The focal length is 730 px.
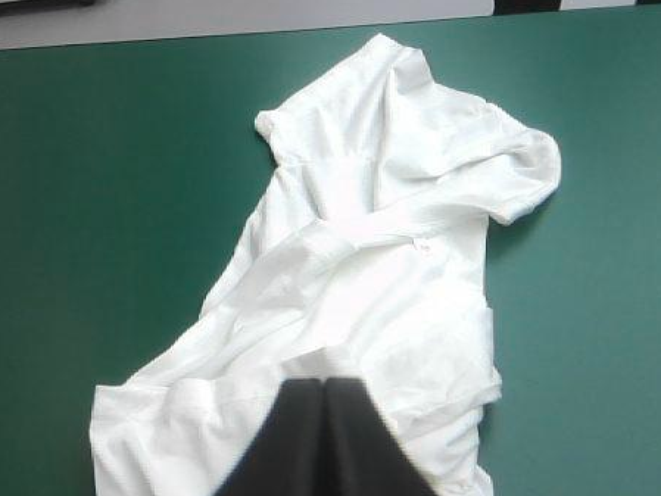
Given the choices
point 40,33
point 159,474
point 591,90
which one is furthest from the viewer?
point 40,33

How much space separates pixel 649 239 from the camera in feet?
1.864

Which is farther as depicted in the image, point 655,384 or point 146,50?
point 146,50

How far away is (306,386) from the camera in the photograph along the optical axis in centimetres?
11.2

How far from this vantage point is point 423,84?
2.196 feet

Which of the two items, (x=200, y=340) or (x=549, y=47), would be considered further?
(x=549, y=47)

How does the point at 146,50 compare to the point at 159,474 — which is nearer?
the point at 159,474

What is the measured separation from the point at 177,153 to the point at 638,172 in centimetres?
39.4

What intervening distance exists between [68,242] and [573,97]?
46.1cm

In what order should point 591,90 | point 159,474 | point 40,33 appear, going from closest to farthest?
1. point 159,474
2. point 591,90
3. point 40,33

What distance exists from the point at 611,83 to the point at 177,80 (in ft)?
1.351

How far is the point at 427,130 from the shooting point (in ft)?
2.098

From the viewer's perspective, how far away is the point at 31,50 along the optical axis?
749 mm

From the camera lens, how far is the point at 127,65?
72.8 centimetres

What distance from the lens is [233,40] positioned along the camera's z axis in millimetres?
747

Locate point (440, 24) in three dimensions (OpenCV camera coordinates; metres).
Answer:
(0.113, -0.230, 0.749)

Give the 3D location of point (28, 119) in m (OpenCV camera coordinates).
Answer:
(-0.283, -0.120, 0.681)

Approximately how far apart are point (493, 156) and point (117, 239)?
0.321 metres

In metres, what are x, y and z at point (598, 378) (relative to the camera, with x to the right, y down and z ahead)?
(0.180, 0.088, 0.497)

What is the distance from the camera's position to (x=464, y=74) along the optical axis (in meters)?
0.699

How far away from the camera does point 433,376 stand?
0.482m

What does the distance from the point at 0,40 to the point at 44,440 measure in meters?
1.869

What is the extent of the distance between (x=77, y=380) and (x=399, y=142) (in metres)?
0.319
